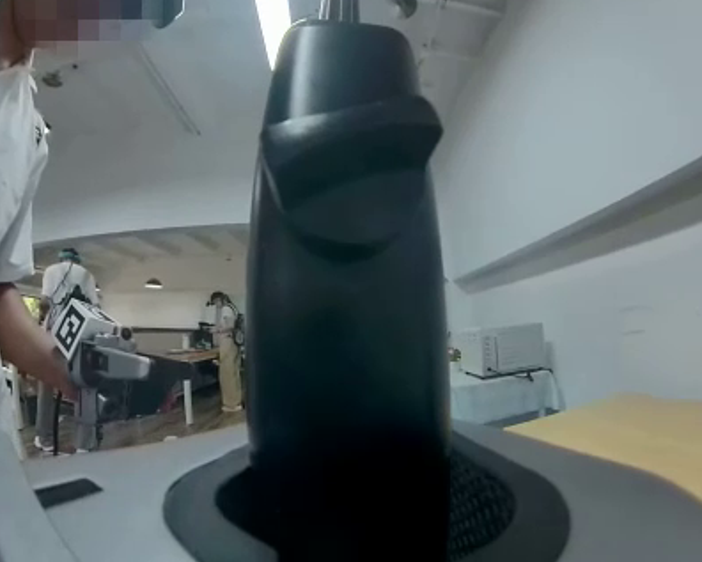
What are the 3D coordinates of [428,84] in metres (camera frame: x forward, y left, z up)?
(2.204, -0.732, 1.935)

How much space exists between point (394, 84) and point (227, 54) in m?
3.017

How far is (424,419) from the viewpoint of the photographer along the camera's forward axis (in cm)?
7.3

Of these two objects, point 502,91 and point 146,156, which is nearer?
point 502,91

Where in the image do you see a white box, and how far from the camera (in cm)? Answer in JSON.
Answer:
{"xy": [507, 350], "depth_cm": 128.8}

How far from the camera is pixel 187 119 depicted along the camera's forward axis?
8.834ft

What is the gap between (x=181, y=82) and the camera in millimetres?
2191

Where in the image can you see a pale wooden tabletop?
(649, 435)

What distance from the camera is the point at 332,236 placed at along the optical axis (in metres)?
0.075

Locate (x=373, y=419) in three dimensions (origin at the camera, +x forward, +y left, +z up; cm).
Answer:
(7.1, -0.6, -4.0)

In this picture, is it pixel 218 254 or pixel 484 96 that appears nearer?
pixel 484 96

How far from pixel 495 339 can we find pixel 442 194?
85.89 inches

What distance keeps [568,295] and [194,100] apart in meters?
3.897

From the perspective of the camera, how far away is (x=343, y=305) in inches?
2.91

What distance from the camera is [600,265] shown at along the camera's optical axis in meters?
1.014

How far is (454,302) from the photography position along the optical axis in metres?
2.899

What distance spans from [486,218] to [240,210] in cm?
258.5

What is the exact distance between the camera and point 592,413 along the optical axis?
2.233 ft

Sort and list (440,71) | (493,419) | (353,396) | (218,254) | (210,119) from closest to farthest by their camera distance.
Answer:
1. (353,396)
2. (493,419)
3. (440,71)
4. (210,119)
5. (218,254)
